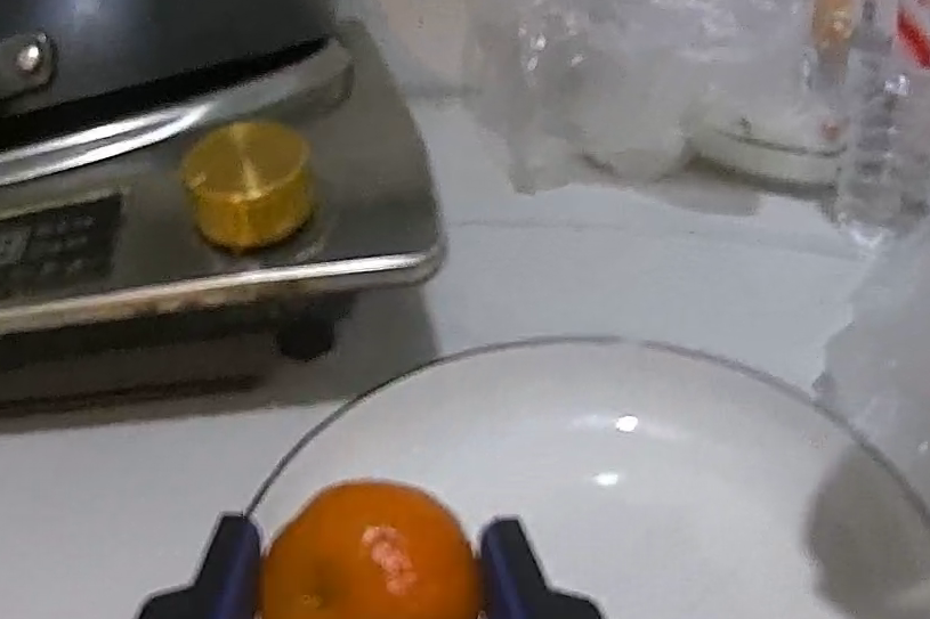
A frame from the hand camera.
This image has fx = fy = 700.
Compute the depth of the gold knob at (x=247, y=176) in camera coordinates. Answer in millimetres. 190 millimetres
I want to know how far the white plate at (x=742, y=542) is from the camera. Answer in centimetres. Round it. 17 centimetres
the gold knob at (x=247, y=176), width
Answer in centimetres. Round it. 3 centimetres
